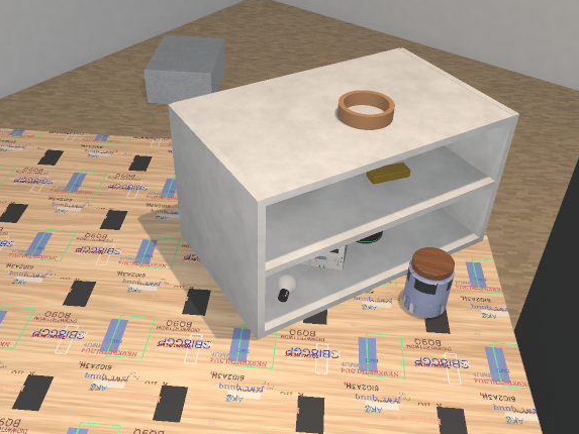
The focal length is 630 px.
[request] How far is the block at (388, 173) located from the bulb at (286, 286) in centimetres?
[reply] 27.5 cm.
[request] depth check: the spot at (424, 228) beyond the jar at (428, 282)?
[reply] Yes.
[request] distance from camera to the block at (388, 173) in centimetres?
[reply] 112.7 cm.
